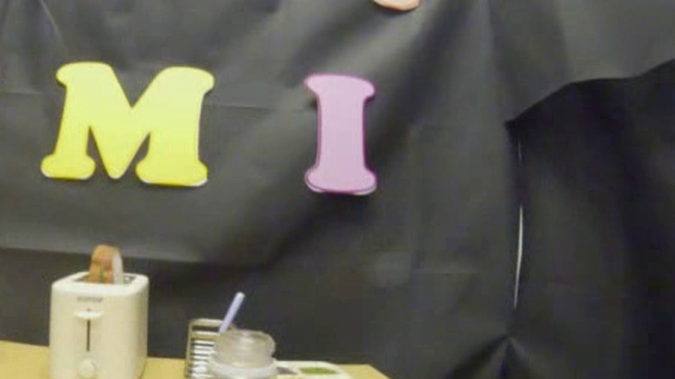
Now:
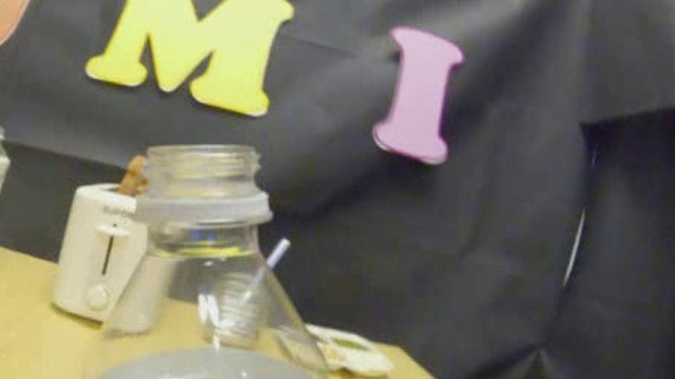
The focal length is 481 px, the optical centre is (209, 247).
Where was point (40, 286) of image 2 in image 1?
[39, 368]
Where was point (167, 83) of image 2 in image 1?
[114, 171]
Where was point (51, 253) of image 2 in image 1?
[41, 340]
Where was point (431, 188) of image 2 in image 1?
[370, 214]
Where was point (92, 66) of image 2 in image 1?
[46, 165]
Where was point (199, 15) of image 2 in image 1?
[132, 100]
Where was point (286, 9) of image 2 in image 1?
[207, 79]
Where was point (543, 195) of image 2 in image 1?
[478, 200]
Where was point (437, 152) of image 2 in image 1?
[367, 183]
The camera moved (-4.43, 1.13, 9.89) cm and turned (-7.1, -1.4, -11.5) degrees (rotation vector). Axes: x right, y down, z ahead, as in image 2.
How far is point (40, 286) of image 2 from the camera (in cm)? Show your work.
Same point in image 1: (39, 368)
Lens distortion: too large to triangulate
Depth by eye ≈ 61.2 cm
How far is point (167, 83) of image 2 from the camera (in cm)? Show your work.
Same point in image 1: (114, 171)
Lens distortion: too large to triangulate
Depth by eye ≈ 81.9 cm
